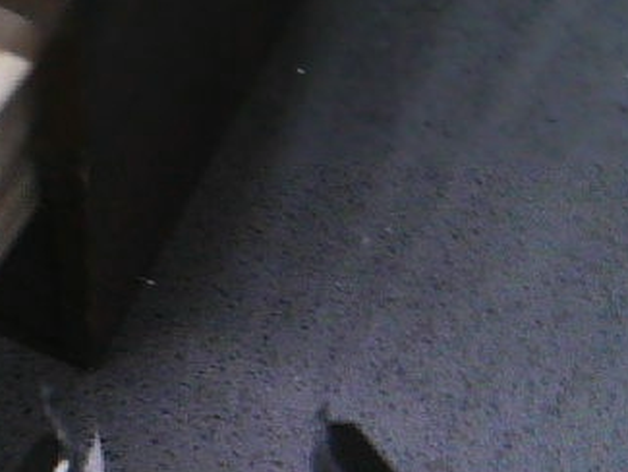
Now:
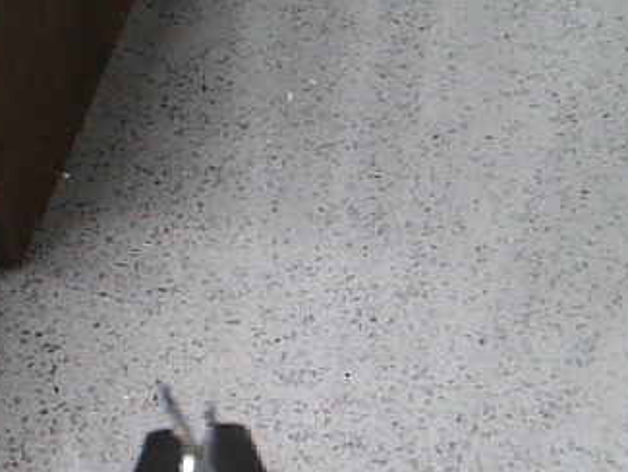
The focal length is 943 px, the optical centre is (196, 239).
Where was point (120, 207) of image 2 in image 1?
[193, 326]
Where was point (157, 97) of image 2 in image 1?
[245, 216]
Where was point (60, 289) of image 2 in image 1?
[128, 398]
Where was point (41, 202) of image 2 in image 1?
[125, 310]
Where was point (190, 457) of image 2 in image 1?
on the gripper
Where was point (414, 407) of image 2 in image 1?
out of view
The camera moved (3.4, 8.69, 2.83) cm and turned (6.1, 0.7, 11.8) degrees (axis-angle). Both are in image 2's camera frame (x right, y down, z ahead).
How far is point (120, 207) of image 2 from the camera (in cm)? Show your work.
Match in image 1: (193, 326)
Lens distortion: small
With the camera's turn undone = (193, 326) rotated by (-6.1, -0.7, -11.8) degrees = (210, 428)
Parallax in y = 428 - 207 = 221 px
Pixels from centre = 428 - 239 = 189 px
Depth = (focal length × move down - pixels from centre × move ahead) / parallax = (943 × 8.69 - 189 × 2.83) / 221 = (8194.67 - 534.87) / 221 = 7659.8 / 221 = 34.7 cm
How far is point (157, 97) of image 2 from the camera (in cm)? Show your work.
Match in image 1: (245, 216)
Lens distortion: small
With the camera's turn undone = (245, 216) rotated by (-6.1, -0.7, -11.8) degrees = (238, 307)
Parallax in y = 307 - 97 = 210 px
Pixels from centre = 307 - 239 = 68 px
Depth = (focal length × move down - pixels from centre × move ahead) / parallax = (943 × 8.69 - 68 × 2.83) / 210 = (8194.67 - 192.44) / 210 = 8002.23 / 210 = 38.1 cm
